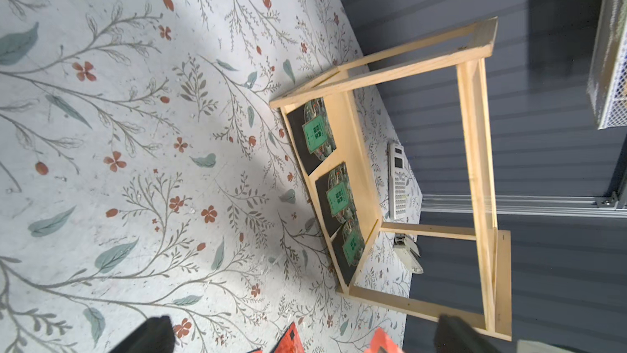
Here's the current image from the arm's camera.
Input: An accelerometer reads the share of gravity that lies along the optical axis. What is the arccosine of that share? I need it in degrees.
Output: 55 degrees
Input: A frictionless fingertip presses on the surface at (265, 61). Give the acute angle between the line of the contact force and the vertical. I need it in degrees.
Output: 0 degrees
